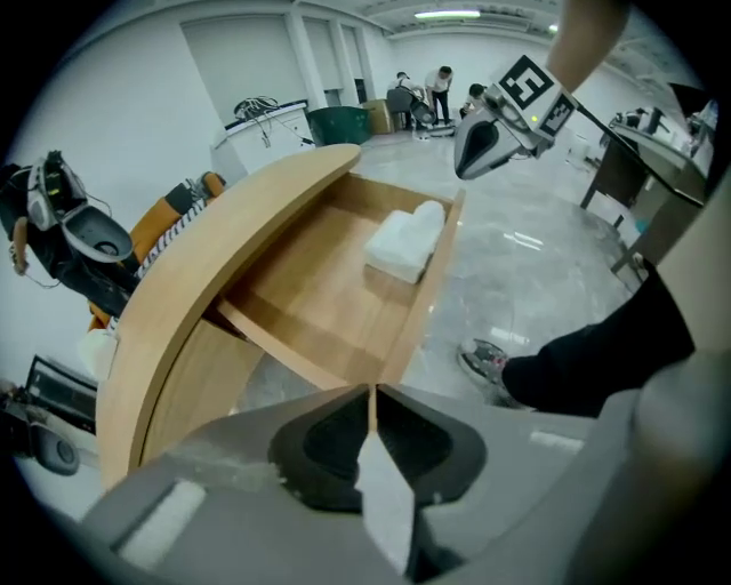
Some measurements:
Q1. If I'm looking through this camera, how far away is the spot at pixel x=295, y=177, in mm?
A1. 262 millimetres

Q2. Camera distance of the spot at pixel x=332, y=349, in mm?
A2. 209 millimetres

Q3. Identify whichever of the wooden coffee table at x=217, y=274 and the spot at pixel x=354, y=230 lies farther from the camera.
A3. The spot at pixel x=354, y=230

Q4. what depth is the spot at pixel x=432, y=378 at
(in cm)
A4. 44.1 centimetres

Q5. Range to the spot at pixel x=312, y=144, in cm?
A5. 157.9 centimetres

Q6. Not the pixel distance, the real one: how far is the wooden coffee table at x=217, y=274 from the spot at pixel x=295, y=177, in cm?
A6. 22.9 centimetres

